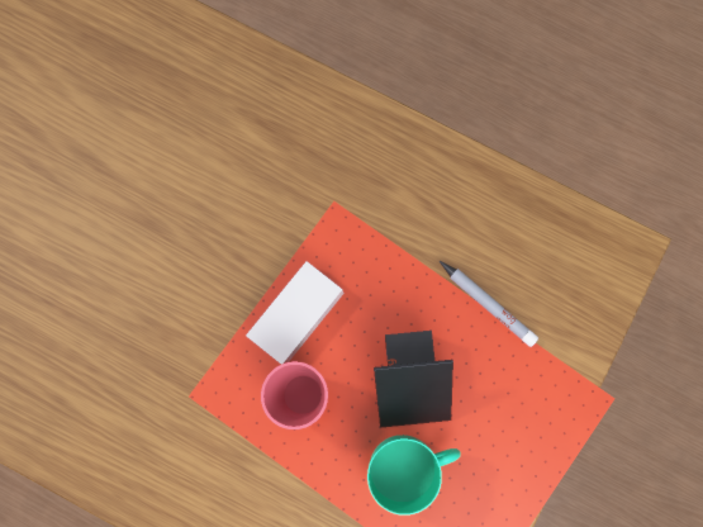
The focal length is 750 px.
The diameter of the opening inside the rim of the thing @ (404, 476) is 75 millimetres.
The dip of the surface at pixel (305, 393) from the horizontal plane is 0 deg.
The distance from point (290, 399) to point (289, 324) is 90 millimetres.
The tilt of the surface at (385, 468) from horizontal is 0 deg.
